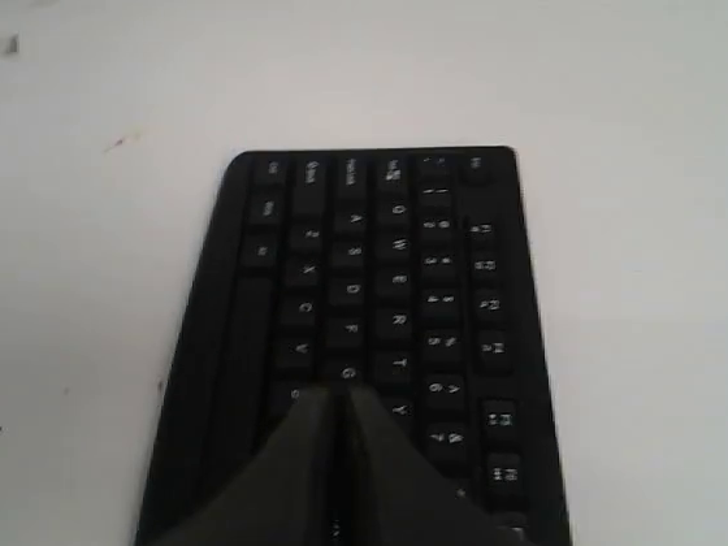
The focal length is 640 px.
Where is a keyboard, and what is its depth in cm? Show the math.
Location: (372, 267)
Endpoints: (179, 342), (543, 353)
Apparent size = √((543 − 179)² + (353 − 342)²) = 364 px
Real size ≈ 14.5 cm
Depth = focal length × real size / apparent size = 640 × 14.5 / 364 = 25.5 cm
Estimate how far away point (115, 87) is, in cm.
37.0
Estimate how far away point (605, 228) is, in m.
0.298
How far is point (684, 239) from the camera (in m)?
0.292
